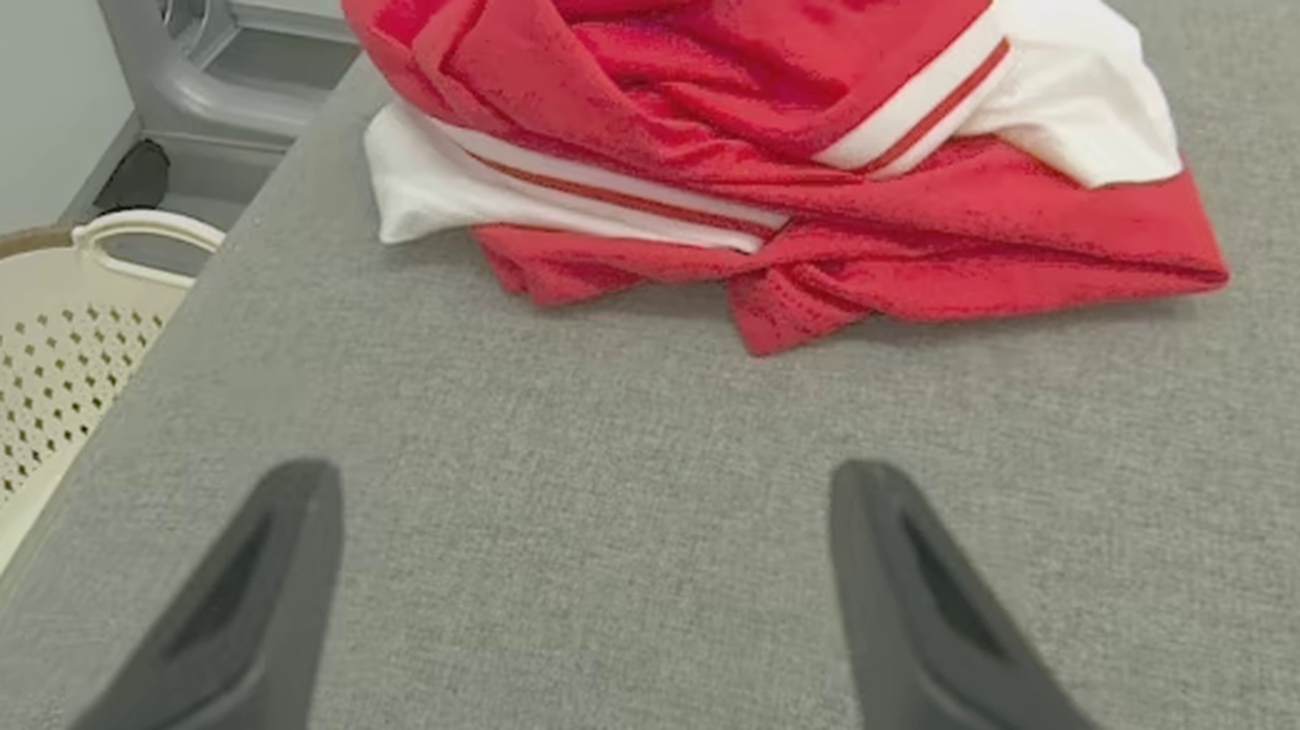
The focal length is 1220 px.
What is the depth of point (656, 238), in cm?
30.3
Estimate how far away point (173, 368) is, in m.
0.335
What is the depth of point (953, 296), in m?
0.290
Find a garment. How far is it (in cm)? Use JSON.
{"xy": [783, 93], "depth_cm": 30.5}
